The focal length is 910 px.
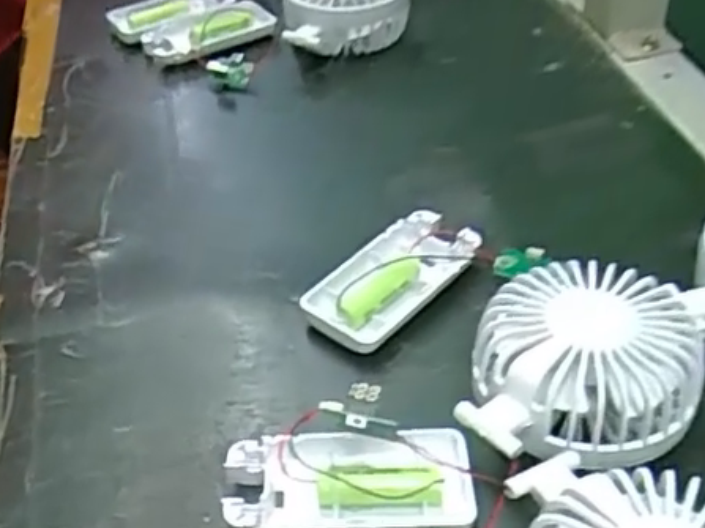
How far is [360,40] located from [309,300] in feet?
0.90

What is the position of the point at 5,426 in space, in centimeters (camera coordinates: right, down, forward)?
(-15.8, 7.4, 39.7)

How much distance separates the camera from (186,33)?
2.089ft

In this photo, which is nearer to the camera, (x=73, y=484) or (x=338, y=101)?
(x=73, y=484)

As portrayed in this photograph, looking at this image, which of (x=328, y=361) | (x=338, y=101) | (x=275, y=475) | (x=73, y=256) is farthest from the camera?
(x=338, y=101)

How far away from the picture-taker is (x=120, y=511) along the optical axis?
0.36 meters

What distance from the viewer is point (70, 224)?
50.4 cm

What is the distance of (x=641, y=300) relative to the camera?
38.2 cm

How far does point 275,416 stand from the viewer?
394 millimetres

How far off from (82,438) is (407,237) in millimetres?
191

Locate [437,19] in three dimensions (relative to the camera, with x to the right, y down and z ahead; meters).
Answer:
(0.065, -0.192, 0.731)

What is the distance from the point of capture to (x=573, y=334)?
37.2 cm

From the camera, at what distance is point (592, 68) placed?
0.63 meters

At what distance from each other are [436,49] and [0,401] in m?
0.42

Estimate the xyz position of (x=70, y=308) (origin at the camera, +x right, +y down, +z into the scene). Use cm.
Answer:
(-14.3, 2.2, 44.7)

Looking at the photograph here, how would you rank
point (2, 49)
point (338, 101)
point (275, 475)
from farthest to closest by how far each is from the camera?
point (2, 49) → point (338, 101) → point (275, 475)

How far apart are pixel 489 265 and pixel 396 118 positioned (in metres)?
0.15

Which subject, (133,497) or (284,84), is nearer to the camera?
(133,497)

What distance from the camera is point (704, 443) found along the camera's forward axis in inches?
15.12

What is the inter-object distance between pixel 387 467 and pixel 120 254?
0.20 m

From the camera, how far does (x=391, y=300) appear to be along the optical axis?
438mm

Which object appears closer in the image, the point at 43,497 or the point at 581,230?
the point at 43,497

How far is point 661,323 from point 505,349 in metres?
0.06
